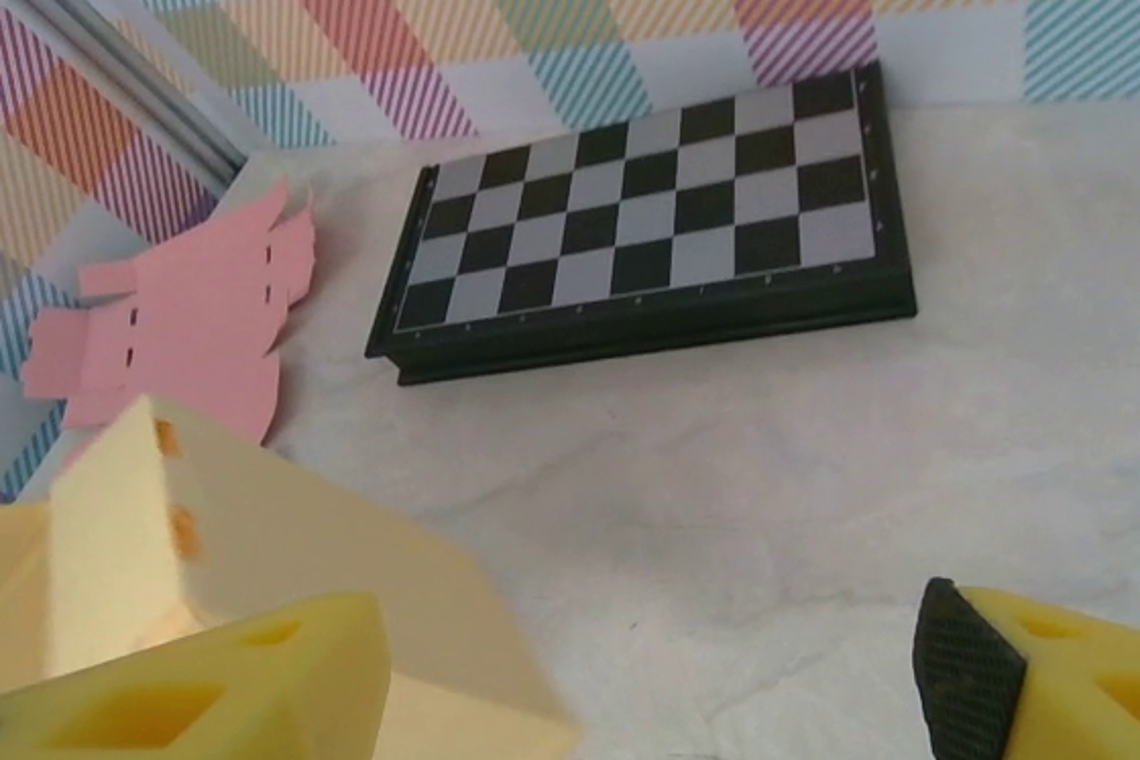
### How long is the folding chessboard seen at column 729, row 219 in actual size?
A) 35 cm B) 57 cm
A) 35 cm

### Tell me the distance from the viewpoint to the folding chessboard seen at column 729, row 219.
A) 50 cm B) 99 cm
A) 50 cm

